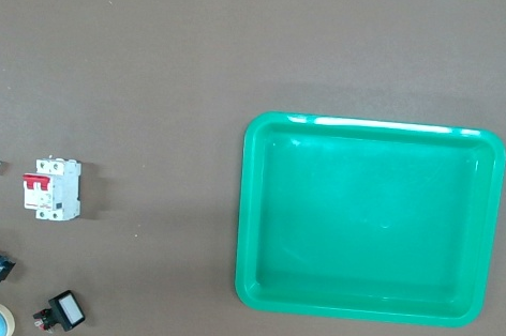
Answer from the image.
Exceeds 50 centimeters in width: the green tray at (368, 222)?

No.

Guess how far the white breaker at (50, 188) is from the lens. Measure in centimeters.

50.6 centimeters from the camera.

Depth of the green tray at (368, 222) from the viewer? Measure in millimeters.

That's 564 millimeters.

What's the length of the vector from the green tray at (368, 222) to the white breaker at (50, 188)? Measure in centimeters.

Roughly 40.6 centimeters.

